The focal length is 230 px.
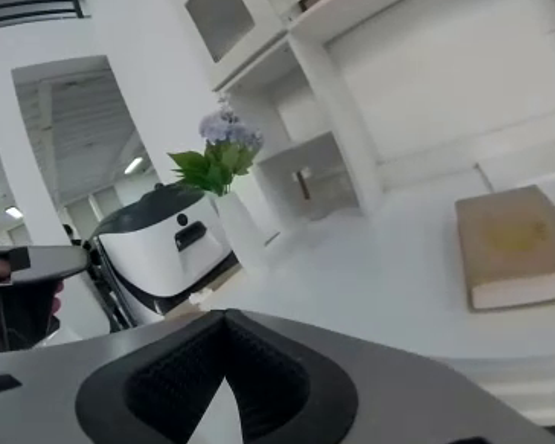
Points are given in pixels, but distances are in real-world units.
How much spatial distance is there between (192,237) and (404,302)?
80.9 cm

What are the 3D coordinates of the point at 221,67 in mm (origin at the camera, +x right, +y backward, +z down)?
(-147, -560, -443)

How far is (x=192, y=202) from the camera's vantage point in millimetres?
956

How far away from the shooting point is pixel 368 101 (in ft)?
2.132

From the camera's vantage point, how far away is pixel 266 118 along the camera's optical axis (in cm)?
74.9

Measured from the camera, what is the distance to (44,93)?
1.195 meters

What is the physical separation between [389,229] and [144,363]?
0.525 meters

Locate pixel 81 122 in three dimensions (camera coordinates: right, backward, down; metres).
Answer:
(-2.425, -2.066, -1.216)

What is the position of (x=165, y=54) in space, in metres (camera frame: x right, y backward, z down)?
(-0.561, -0.921, -0.882)

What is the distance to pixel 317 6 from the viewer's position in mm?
382

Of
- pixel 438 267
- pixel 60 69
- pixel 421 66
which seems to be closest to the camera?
pixel 438 267

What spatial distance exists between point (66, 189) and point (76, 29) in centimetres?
371.6

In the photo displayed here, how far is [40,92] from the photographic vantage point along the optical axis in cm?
113.2

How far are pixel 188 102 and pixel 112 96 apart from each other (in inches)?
77.07

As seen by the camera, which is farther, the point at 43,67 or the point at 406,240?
the point at 43,67

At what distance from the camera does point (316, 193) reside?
667 millimetres

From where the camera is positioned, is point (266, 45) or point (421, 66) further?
point (421, 66)

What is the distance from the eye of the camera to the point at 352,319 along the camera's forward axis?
1.059ft

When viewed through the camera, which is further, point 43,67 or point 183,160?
point 43,67

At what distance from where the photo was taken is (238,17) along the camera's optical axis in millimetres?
503

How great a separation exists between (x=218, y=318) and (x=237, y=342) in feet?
0.046

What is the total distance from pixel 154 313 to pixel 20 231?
4604 mm

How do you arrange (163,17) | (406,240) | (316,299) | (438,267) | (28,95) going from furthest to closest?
(28,95)
(163,17)
(406,240)
(316,299)
(438,267)
